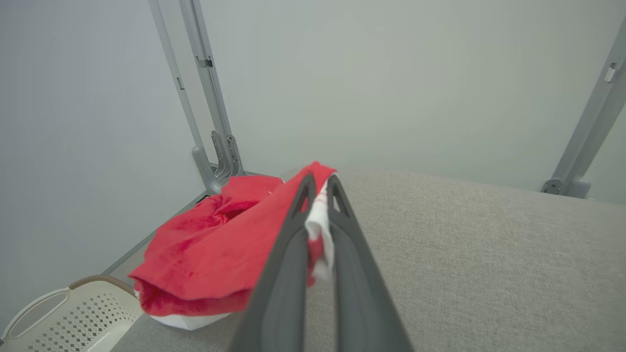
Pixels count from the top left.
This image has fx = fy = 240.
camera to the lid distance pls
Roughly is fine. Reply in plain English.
This photo doesn't show any lid.
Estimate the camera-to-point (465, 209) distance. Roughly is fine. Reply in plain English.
12 in, roughly.
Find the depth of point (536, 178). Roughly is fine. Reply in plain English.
Estimated at 22 in.
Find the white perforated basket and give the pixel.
(74, 318)
